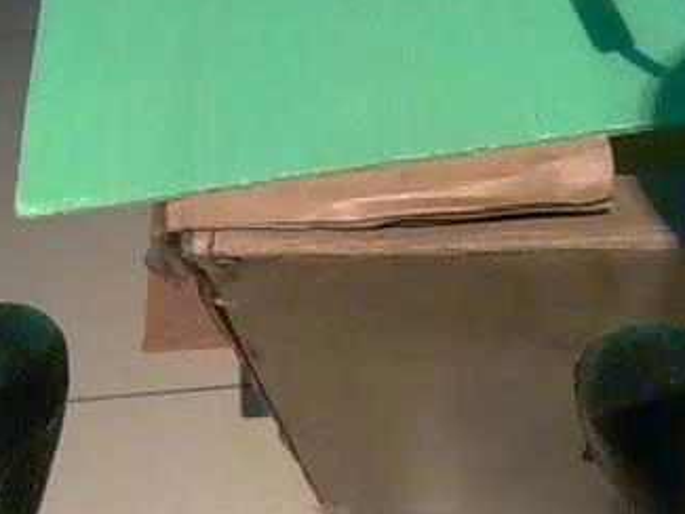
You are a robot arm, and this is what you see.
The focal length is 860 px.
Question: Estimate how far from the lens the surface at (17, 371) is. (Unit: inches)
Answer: 3 in

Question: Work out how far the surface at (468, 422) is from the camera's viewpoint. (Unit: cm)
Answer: 47 cm

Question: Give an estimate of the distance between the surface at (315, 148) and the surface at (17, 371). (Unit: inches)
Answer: 9 in

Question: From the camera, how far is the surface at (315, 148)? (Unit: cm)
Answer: 31 cm

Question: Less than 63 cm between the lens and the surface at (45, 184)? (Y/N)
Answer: Y

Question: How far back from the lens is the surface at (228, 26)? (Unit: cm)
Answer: 34 cm

